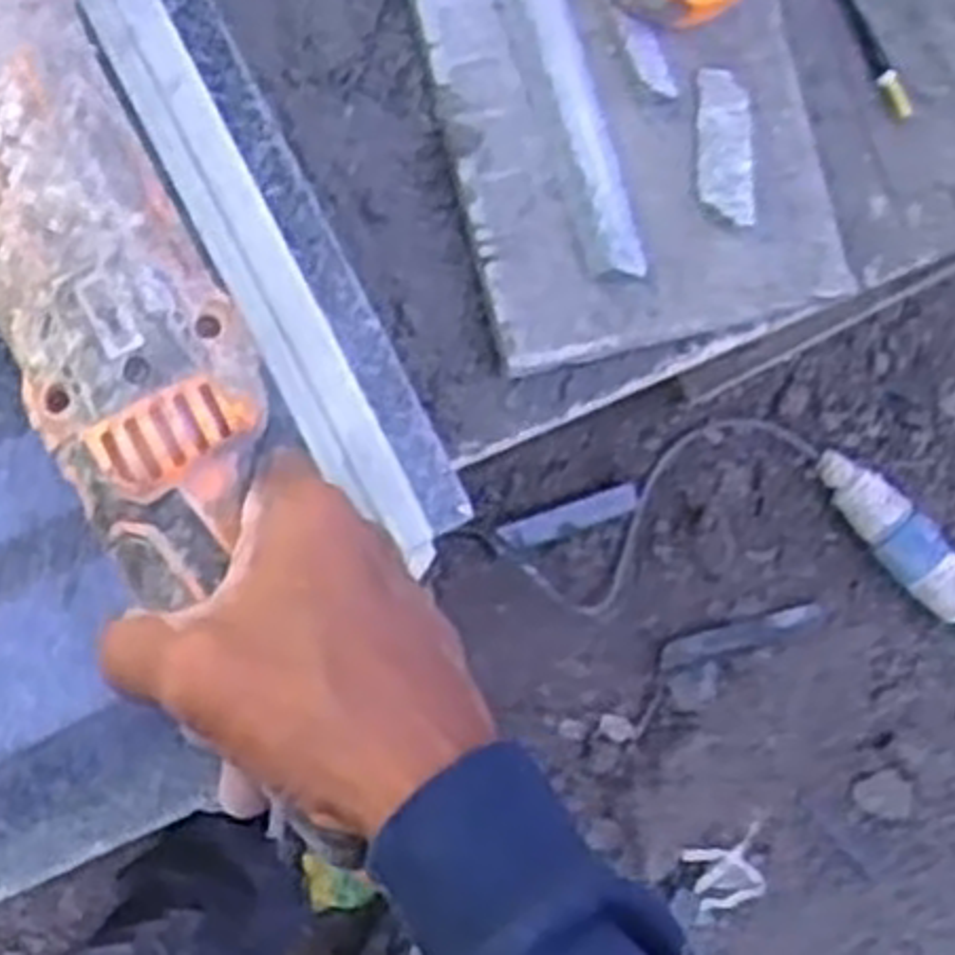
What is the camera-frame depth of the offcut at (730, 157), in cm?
55.9
